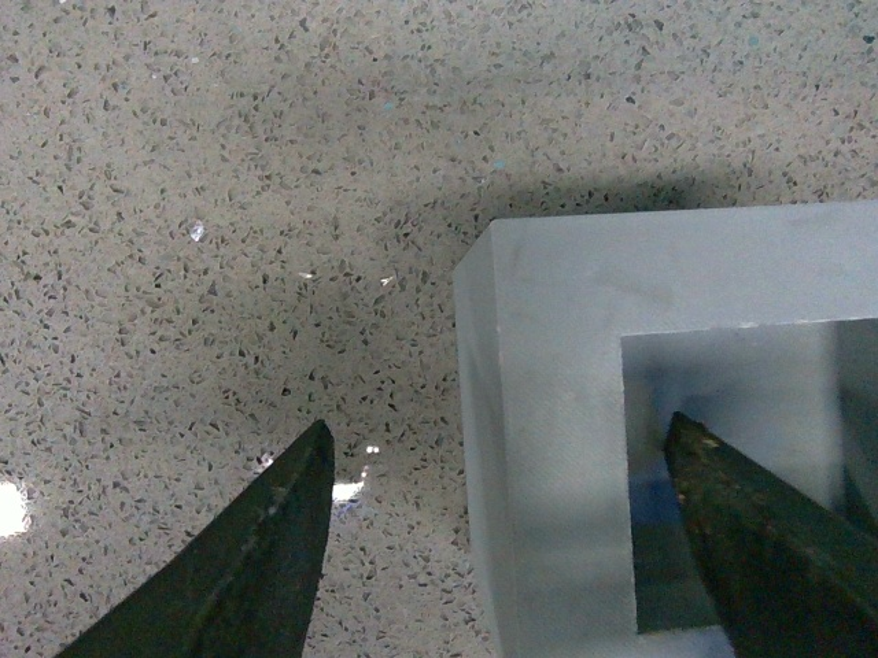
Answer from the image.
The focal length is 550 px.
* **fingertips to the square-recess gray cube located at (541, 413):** 1.7 centimetres
